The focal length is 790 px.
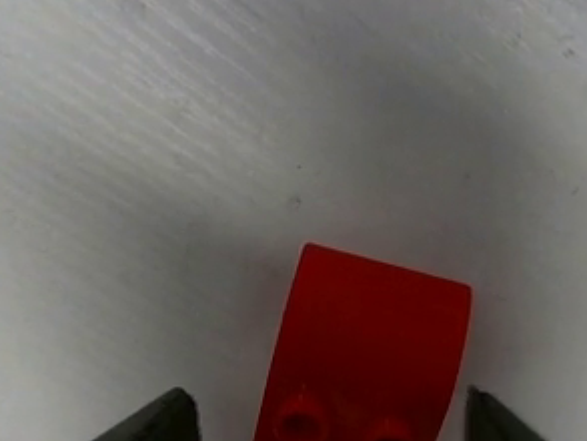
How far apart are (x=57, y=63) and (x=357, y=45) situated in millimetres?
51

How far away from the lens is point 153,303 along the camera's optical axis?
15.4cm

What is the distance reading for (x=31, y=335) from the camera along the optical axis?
16.2 centimetres

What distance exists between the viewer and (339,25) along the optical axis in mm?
128

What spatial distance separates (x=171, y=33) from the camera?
0.134m

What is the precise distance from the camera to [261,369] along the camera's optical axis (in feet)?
0.512

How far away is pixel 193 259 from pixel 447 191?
1.92 inches

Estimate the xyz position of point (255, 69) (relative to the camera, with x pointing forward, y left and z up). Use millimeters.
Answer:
(133, 6, 24)

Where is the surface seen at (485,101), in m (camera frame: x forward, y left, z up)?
(0.129, -0.031, 0.019)

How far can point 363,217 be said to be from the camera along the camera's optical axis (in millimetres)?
140

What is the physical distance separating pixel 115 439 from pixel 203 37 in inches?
2.56

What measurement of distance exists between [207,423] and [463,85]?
0.087 m

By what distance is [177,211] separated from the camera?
14.6cm

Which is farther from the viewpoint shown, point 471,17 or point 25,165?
point 25,165

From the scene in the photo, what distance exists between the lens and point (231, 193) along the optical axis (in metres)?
0.143

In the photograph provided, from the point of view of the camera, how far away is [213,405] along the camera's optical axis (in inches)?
6.35

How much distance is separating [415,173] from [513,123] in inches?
0.72

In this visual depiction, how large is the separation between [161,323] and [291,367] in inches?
1.26

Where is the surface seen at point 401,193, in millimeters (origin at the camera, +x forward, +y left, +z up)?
(137, -19, 5)

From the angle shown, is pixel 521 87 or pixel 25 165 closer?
pixel 521 87
